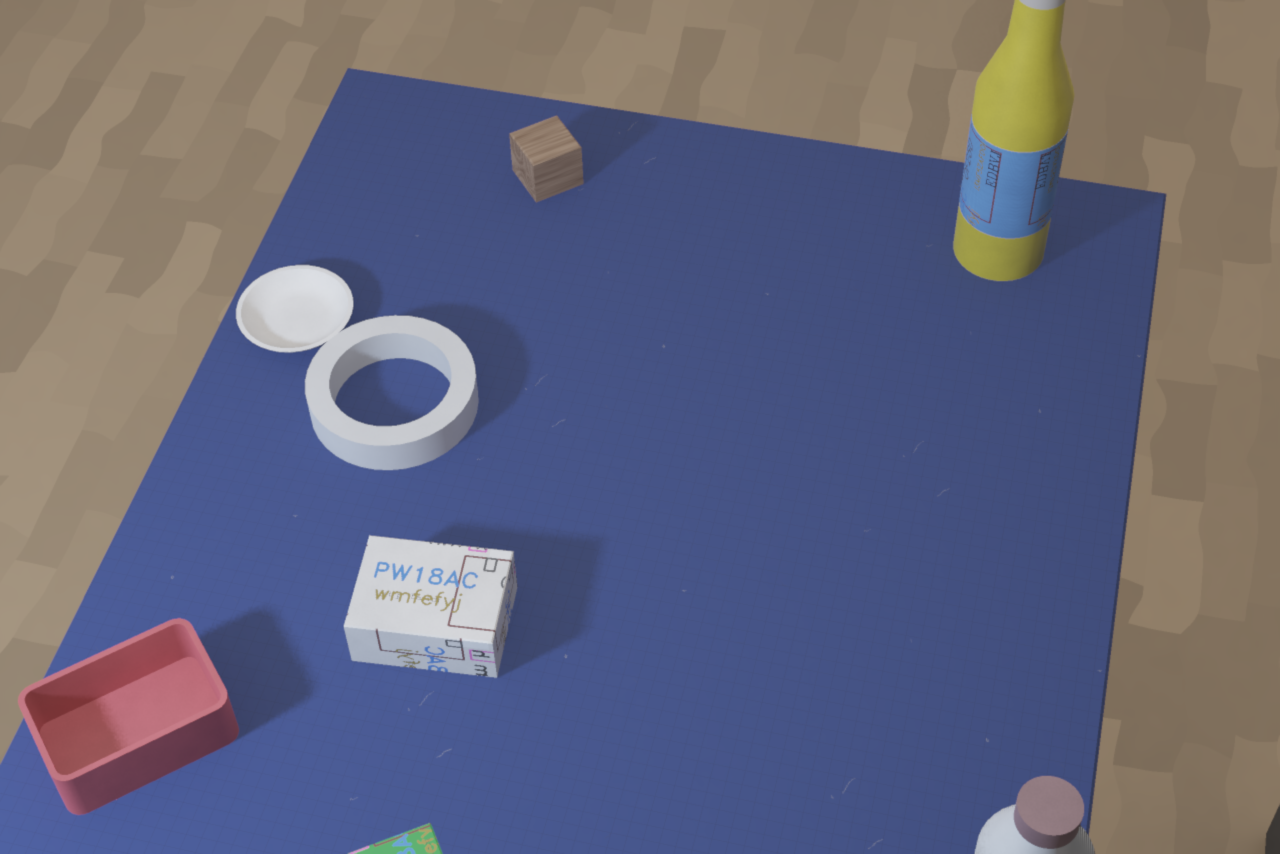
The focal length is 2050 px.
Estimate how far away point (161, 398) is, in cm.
238.5
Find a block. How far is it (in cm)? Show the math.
Position in the image: (546, 158)
Endpoints: (533, 124), (560, 192)
Size in the image = sqrt((560 - 533)^2 + (192 - 124)^2) = 73 px
Real size: about 4.9 cm
Depth = focal length * real size / size in the image = 2050 * 4.9 / 73 = 137.6 cm
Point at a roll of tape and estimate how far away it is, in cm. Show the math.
Position in the image: (401, 438)
Endpoints: (310, 411), (475, 374)
Size in the image = sqrt((475 - 310)^2 + (411 - 374)^2) = 169 px
Real size: about 10.3 cm
Depth = focal length * real size / size in the image = 2050 * 10.3 / 169 = 124.9 cm
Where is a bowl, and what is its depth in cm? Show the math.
Position in the image: (294, 308)
Endpoints: (237, 308), (351, 308)
Size in the image = 351 - 237 = 114 px
Real size: about 7.4 cm
Depth = focal length * real size / size in the image = 2050 * 7.4 / 114 = 133.1 cm
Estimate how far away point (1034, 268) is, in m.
1.348
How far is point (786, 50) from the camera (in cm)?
274.6
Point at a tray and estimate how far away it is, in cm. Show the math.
Position in the image: (129, 715)
Endpoints: (42, 757), (216, 672)
Size in the image = sqrt((216 - 42)^2 + (757 - 672)^2) = 194 px
Real size: about 10.6 cm
Depth = focal length * real size / size in the image = 2050 * 10.6 / 194 = 112.0 cm
